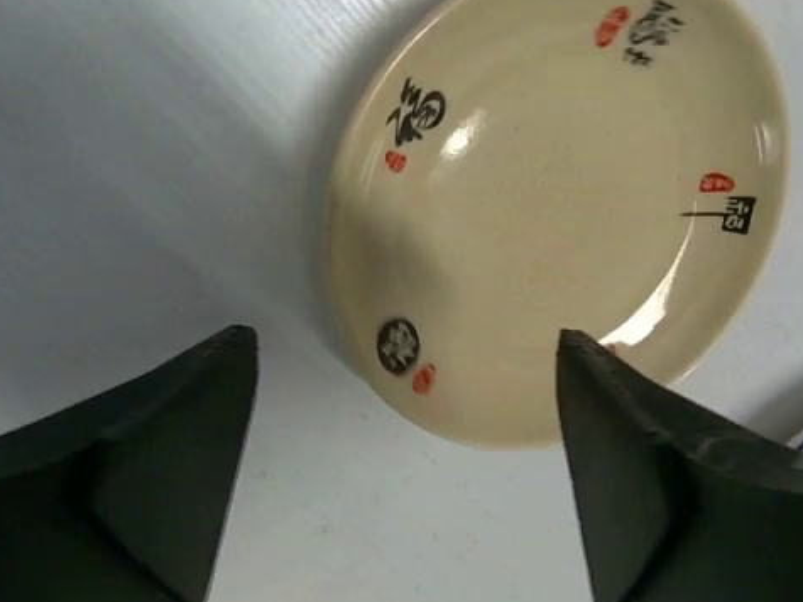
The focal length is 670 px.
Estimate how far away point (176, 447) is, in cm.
10.6
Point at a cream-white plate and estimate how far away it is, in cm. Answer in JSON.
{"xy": [565, 153], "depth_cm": 20.2}
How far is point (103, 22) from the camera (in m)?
0.15
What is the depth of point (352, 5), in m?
0.17
